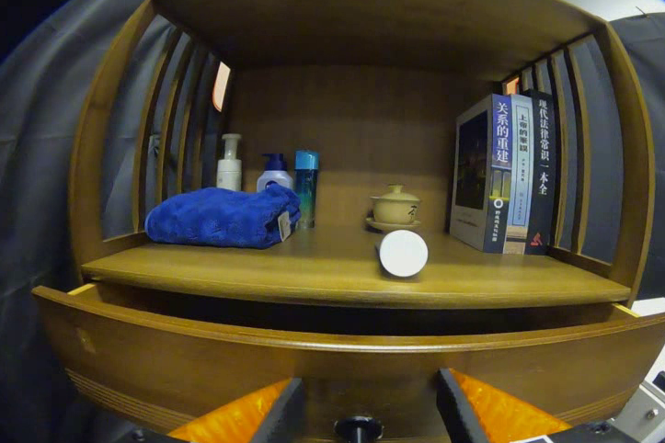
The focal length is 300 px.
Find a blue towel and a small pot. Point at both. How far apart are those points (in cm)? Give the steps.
Blue towel: at (219, 218), depth: about 31.2 cm
Small pot: at (395, 206), depth: about 48.9 cm
Difference in the image plane: about 21.9 cm
Depth difference = 48.9 - 31.2 = 17.7 cm
Total distance = sqrt(difference in the image plane^2 + depth difference^2) = sqrt(21.9^2 + 17.7^2) = 28.2 cm
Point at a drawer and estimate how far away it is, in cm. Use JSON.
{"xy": [162, 367], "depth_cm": 15.0}
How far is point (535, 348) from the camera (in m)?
0.156
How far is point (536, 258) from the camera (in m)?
0.364
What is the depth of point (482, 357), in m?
0.154
